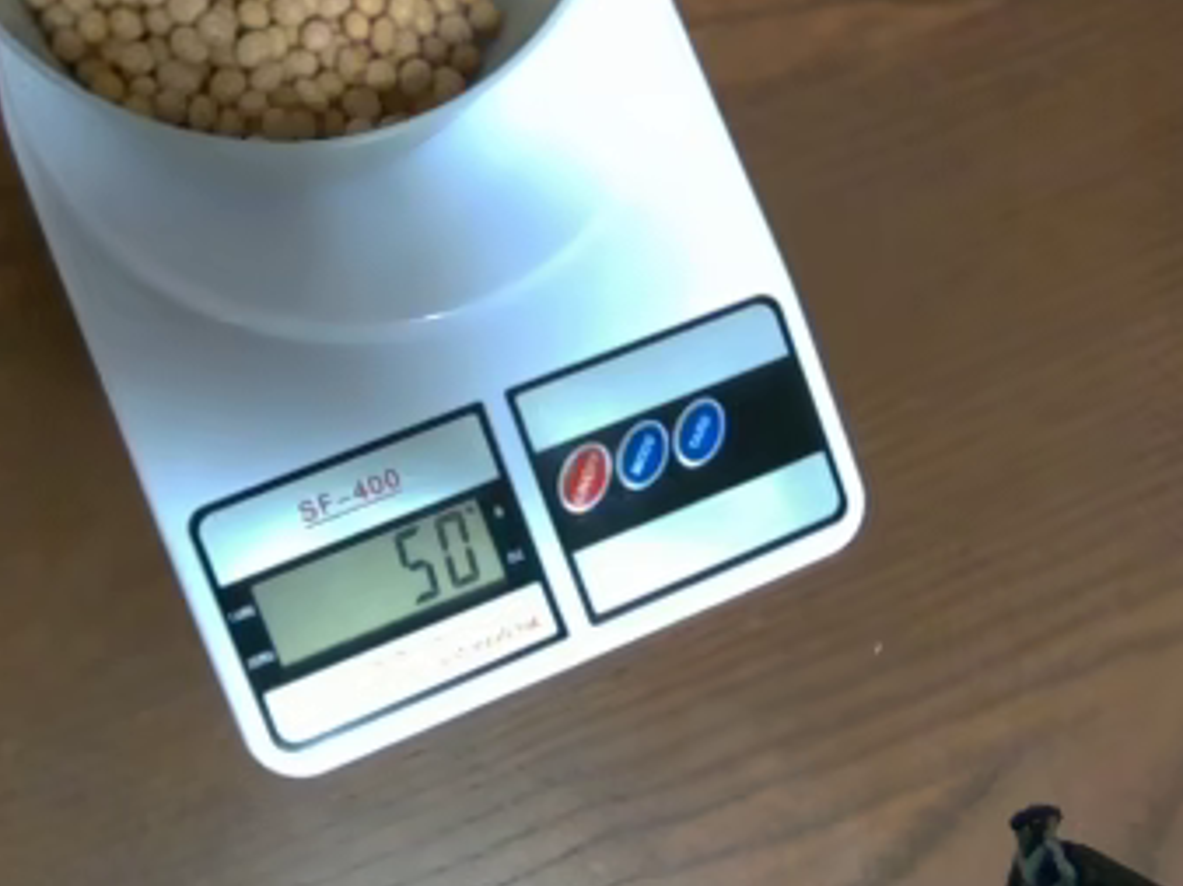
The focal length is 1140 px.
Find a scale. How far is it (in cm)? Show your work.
Location: (726, 204)
Edge pixels: (85, 334), (707, 91)
Size in the image = √((707 − 85)² + (334 − 91)²) = 668 px
Actual size ≈ 15.0 cm
Distance = focal length × actual size / size in the image = 1140 × 15.0 / 668 = 25.6 cm
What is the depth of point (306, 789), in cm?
25.7
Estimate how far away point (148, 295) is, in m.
0.237
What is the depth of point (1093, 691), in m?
0.287
